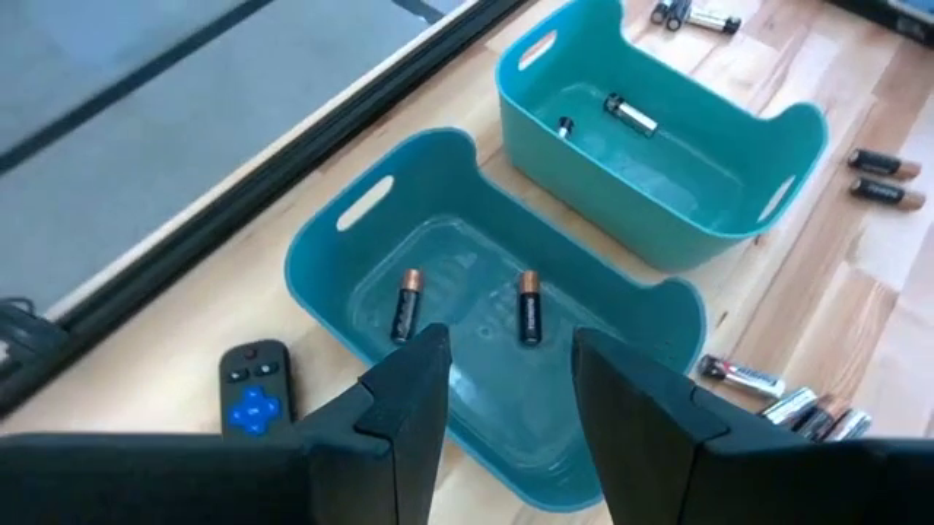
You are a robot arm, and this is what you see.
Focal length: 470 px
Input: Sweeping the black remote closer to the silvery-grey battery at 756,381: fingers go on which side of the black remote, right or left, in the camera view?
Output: left
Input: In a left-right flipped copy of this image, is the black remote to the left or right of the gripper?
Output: right
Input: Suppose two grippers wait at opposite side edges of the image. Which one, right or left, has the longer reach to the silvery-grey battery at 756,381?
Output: left
